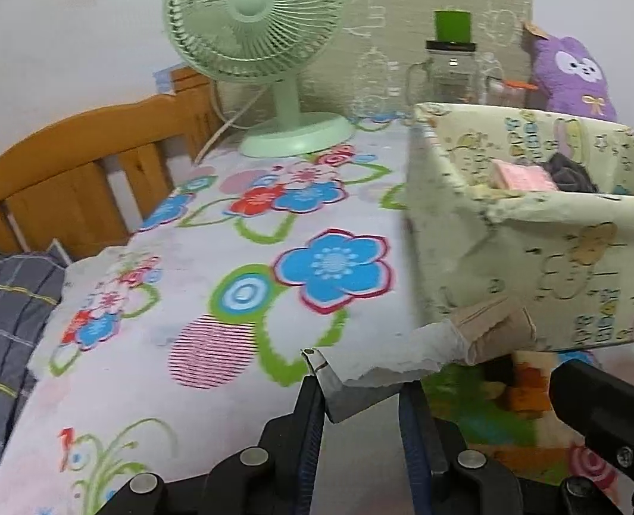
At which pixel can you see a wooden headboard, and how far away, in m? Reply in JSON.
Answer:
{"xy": [75, 164], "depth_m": 0.670}

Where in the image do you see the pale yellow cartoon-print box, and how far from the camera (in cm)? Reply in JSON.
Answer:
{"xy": [593, 265], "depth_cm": 12.7}

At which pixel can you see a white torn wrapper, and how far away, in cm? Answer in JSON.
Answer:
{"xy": [385, 369], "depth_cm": 11.2}

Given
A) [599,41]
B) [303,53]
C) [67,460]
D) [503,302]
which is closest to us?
[503,302]

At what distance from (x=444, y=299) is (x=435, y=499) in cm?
10.0

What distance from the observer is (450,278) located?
0.475ft

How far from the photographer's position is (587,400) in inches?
2.82

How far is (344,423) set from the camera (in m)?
0.16

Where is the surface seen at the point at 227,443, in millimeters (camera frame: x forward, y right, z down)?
(160, -46, 90)

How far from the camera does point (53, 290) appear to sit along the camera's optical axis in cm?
65.7

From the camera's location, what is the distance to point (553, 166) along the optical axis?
8.41 inches

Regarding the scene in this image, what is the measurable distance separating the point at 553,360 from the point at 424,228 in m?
0.10

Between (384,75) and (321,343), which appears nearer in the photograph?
(321,343)

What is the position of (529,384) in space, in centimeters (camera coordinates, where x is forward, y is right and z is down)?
(13.4, 9.2, 5.4)

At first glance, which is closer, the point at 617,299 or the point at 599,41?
the point at 617,299

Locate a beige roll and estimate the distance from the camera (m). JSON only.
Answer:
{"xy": [498, 333], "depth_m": 0.118}

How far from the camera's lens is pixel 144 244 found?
1.117 feet

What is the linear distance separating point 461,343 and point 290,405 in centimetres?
9.7

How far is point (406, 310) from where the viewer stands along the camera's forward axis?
0.714ft

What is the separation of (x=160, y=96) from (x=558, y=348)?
0.69 m

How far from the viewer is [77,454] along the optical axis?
0.515ft
